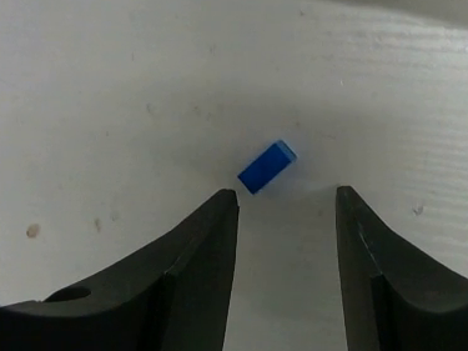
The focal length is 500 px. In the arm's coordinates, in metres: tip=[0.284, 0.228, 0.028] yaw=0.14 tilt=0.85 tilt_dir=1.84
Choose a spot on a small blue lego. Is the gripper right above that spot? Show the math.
Small blue lego: pixel (277, 156)
Spot straight below the gripper: (289, 195)
Gap right in the picture ≈ -0.003 m
Gap up in the picture ≈ 0.013 m
Picture right, in the arm's axes = (cos(yaw), sin(yaw)) = (cos(0.14), sin(0.14)) = (0.990, 0.140)
Picture up, in the arm's axes = (-sin(yaw), cos(yaw)) = (-0.140, 0.990)
Move = gap right × picture right + gap up × picture up = -0.003 × (0.990, 0.140) + 0.013 × (-0.140, 0.990) = (-0.005, 0.012) m
Goal = tip + move = (0.284, 0.228) + (-0.005, 0.012) = (0.279, 0.240) m
Distance to move = √((-0.005)² + 0.012²) = 0.013 m
Lined up (within 0.02 m)? 0.013 < 0.02, so yes
